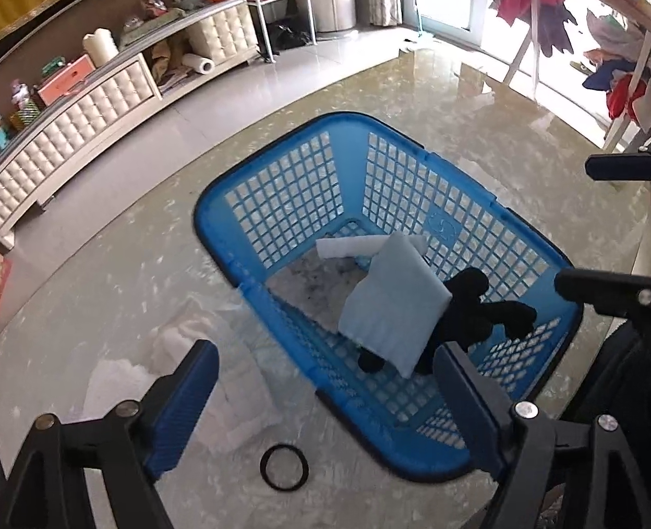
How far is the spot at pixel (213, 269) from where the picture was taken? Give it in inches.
14.1
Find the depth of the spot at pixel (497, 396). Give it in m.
0.076
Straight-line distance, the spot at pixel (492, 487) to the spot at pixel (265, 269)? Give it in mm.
310
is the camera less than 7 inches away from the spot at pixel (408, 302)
No
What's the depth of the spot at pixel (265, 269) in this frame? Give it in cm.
31.3
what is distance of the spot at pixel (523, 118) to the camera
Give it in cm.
44.1
